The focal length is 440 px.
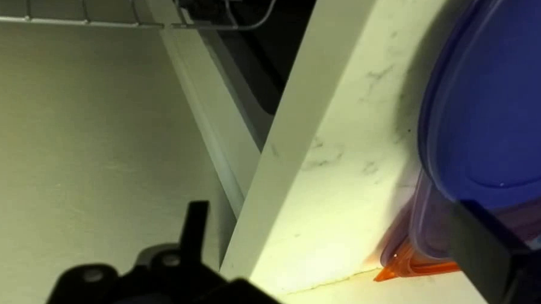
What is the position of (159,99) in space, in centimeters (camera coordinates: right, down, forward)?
(-12.4, -5.8, 49.3)

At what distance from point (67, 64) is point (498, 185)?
0.434 m

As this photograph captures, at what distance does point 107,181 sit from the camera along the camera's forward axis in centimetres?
40.3

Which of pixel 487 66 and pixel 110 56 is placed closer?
pixel 487 66

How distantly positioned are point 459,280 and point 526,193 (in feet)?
0.526

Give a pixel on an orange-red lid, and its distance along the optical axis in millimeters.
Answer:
(411,266), 345 millimeters

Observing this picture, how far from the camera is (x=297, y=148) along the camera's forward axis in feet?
0.768

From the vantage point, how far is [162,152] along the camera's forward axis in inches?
17.60

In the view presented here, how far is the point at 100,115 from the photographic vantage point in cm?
45.2

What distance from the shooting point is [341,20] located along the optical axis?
195 mm

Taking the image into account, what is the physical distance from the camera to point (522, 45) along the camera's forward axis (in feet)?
0.643

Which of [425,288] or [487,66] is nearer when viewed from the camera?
[487,66]

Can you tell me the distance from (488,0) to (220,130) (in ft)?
0.982

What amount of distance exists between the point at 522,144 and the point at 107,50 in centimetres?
43.9

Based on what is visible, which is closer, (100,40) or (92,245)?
(92,245)

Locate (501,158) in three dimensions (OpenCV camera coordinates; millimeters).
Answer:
(124, 4, 245)

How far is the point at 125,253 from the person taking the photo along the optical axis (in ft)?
1.188

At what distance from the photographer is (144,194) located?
1.337 feet
